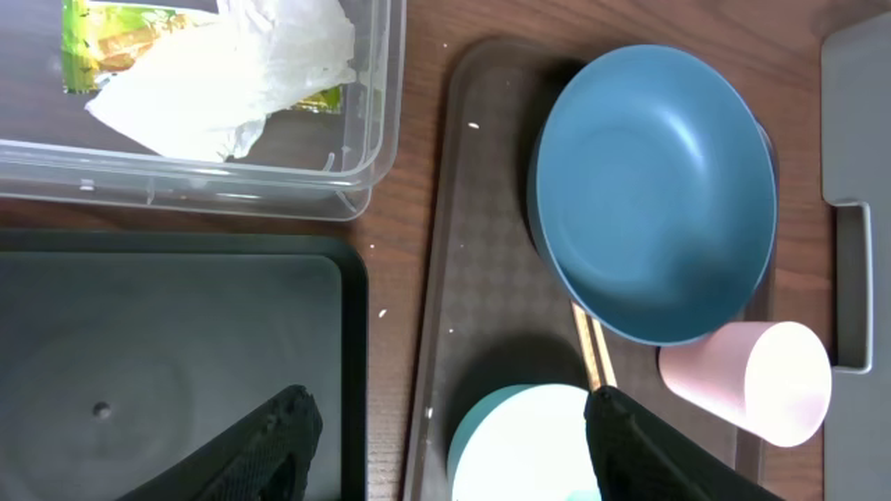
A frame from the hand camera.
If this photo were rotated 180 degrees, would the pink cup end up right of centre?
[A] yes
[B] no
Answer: B
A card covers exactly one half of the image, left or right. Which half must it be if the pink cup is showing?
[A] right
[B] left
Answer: B
